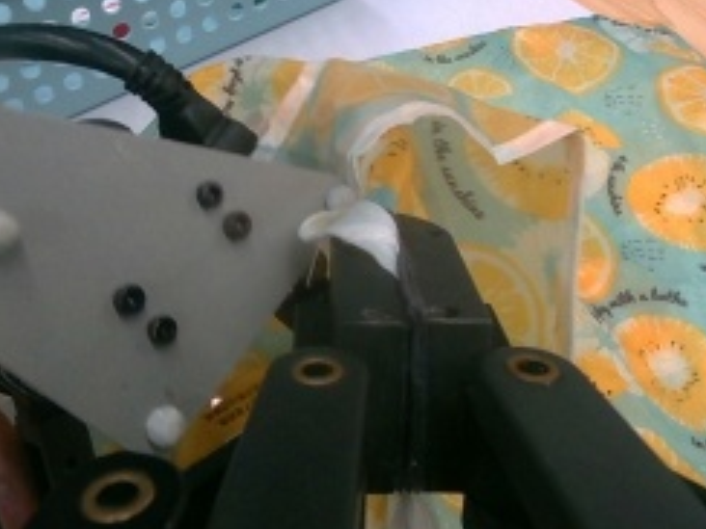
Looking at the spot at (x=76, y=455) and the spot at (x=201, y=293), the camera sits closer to the spot at (x=201, y=293).
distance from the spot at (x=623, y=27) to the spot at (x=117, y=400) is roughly 32.6 centimetres
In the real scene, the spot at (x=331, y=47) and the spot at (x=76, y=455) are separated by 25.7 centimetres, point to point.
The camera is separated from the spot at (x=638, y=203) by 27.0 centimetres.
